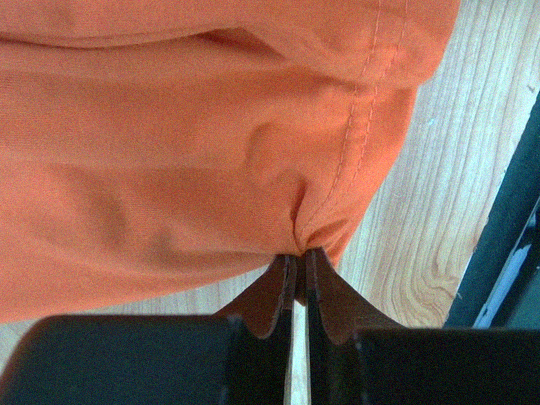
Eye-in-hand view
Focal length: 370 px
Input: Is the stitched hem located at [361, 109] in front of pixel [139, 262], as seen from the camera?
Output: yes
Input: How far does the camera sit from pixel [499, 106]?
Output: Somewhere near 12.4 cm.
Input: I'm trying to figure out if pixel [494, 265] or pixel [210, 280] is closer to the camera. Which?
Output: The nearer one is pixel [210, 280].
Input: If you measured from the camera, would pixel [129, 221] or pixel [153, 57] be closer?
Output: The closer one is pixel [153, 57].
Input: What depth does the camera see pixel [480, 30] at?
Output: The camera is 11.0 cm from pixel [480, 30].
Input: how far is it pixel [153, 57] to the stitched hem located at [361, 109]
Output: ~6.3 cm
